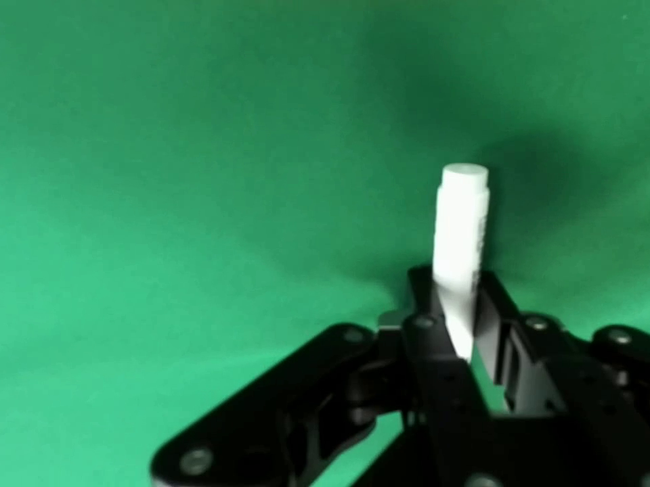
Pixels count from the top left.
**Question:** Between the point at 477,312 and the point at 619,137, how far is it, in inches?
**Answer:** It comes to 2.8 inches.

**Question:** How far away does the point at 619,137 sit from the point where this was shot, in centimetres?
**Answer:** Looks like 14.8 centimetres.

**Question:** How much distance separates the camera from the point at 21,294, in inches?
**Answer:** I'd estimate 7.5 inches.

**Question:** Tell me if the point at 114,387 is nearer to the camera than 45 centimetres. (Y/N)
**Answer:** Y

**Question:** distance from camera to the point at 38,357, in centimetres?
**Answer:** It's about 20.4 centimetres away.

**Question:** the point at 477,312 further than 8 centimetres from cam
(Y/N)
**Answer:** Y

